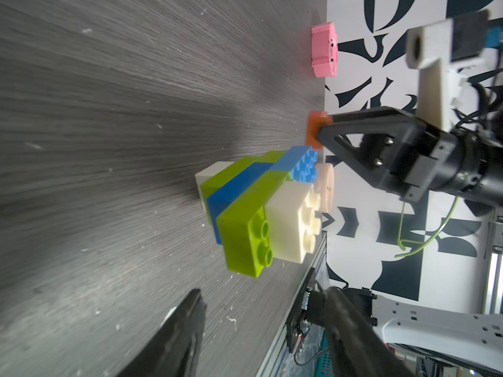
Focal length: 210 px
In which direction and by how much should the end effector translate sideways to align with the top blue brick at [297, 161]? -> Right: 3 cm.
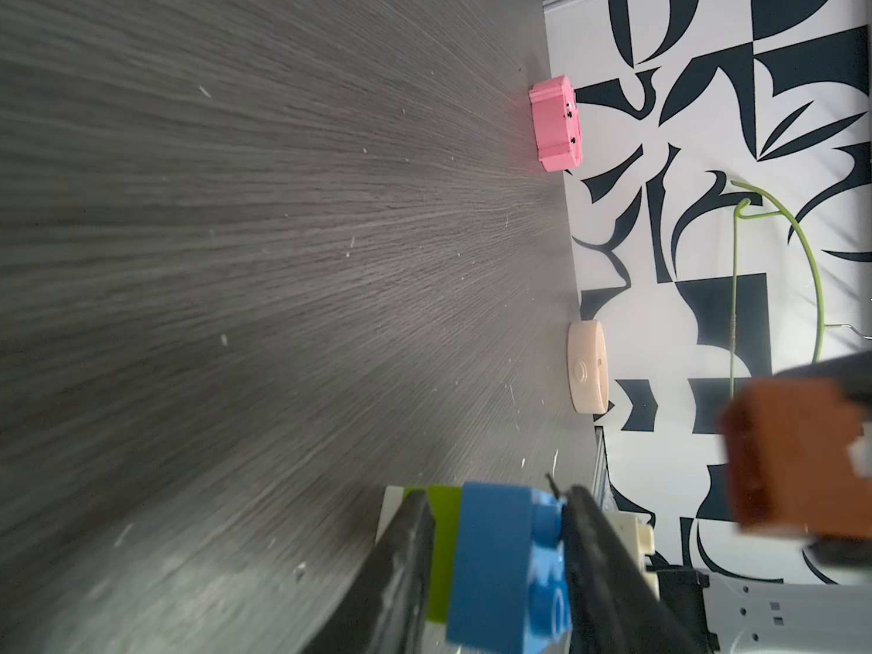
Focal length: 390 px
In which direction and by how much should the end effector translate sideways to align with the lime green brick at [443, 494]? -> Left: 1 cm.
